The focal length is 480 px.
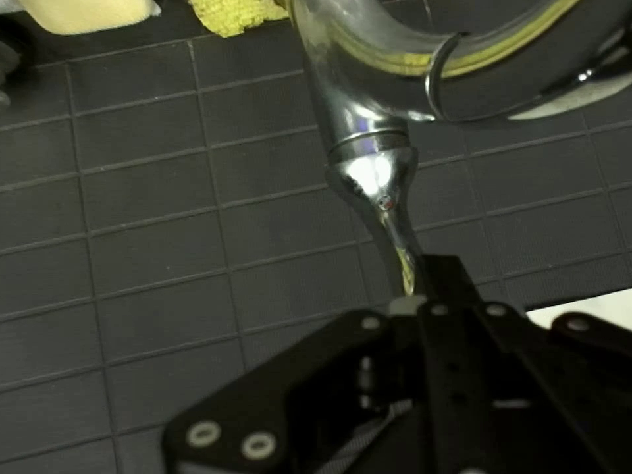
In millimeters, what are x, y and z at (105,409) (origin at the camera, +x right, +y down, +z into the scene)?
(-146, 120, 350)

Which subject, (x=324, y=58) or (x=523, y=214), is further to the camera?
(x=523, y=214)

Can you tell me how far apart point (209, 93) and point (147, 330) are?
0.184 meters

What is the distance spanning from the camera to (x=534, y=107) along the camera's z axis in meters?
0.126

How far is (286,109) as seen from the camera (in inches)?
14.95

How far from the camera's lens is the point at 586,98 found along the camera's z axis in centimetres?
11.5

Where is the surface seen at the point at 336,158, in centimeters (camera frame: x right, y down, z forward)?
(1.0, -3.9, 23.9)

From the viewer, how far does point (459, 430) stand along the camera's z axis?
0.245 feet

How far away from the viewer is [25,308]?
36.5 centimetres

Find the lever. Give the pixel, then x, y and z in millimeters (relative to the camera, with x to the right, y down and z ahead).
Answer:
(403,253), at (42, 8, 227)

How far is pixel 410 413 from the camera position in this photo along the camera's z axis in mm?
92

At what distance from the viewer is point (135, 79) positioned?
1.277ft

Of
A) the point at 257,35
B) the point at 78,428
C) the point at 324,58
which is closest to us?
the point at 324,58

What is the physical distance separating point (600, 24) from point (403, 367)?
8.9 cm

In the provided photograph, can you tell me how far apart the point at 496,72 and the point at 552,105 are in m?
0.019

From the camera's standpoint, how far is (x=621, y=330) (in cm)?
11.3

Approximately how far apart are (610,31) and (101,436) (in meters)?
0.374

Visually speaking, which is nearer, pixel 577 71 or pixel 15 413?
pixel 577 71
